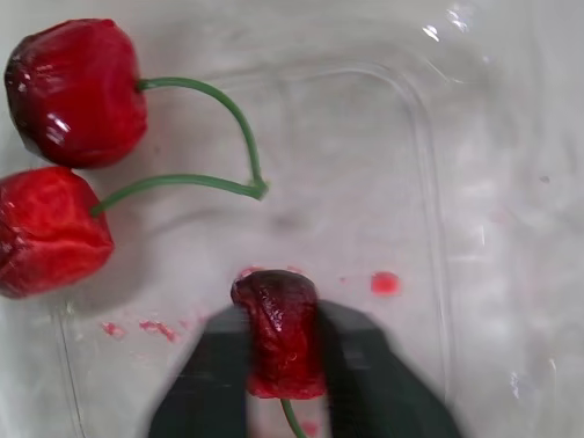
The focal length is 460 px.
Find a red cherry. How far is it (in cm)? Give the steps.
Pixel: (30, 236)
Edge pixels: (14, 175), (51, 288)
Size in the image = sqrt((51 - 14)^2 + (288 - 175)^2) = 119 px
Physical size ≈ 2.8 cm
Distance = focal length * physical size / size in the image = 460 * 2.8 / 119 = 10.8 cm
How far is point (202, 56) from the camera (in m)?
0.11
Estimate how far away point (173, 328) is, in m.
0.13
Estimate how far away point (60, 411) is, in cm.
13.3
